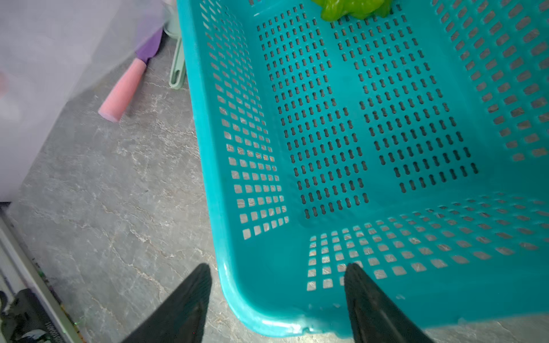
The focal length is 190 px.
The fingertips will meet the purple trowel at (x=117, y=101) after a gripper-frame move of 24 centimeters left, 4 centimeters up and 23 centimeters forward.
As shown by the wrist cam, the gripper reaches the teal basket at (x=372, y=133) in aim by moving up.
Along the gripper's pointing direction, the teal basket at (x=372, y=133) lies ahead of the fingertips by 14 centimeters.
Compared with the fingertips, the teal basket at (x=372, y=133) sits off to the side by 10 centimeters right.
